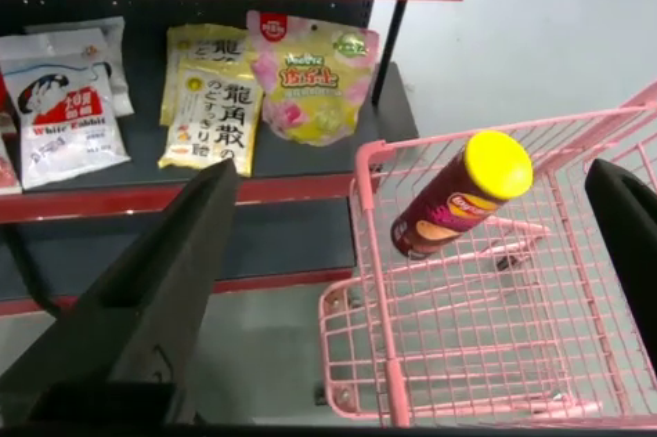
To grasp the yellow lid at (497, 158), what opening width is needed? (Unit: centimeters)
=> I'd estimate 6.9 cm.
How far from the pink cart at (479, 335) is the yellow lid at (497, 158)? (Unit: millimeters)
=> My estimate is 861 mm.
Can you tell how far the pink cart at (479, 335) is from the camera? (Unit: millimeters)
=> That's 1163 mm.
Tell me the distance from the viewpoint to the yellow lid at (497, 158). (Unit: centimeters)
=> The yellow lid at (497, 158) sits about 41.4 cm away.
